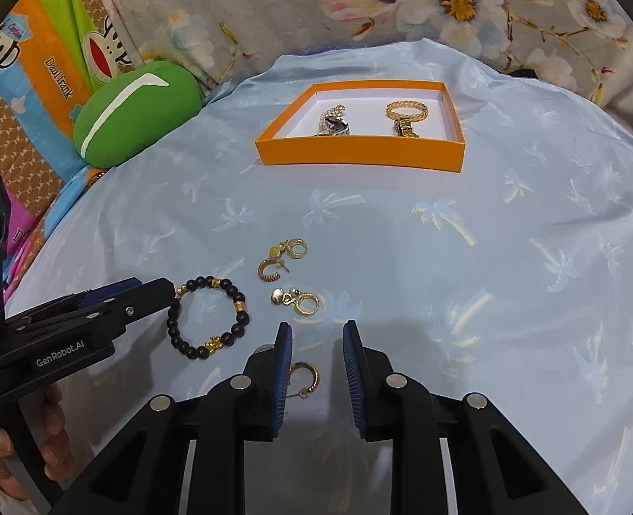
Q: How far from pixel (225,143) is the orange box near (360,149)?
A: 219 mm
Q: distance from pixel (246,178) to pixel (279,90)?
A: 285 mm
Q: Between pixel (351,414) and pixel (147,384), how far is it?
A: 133 mm
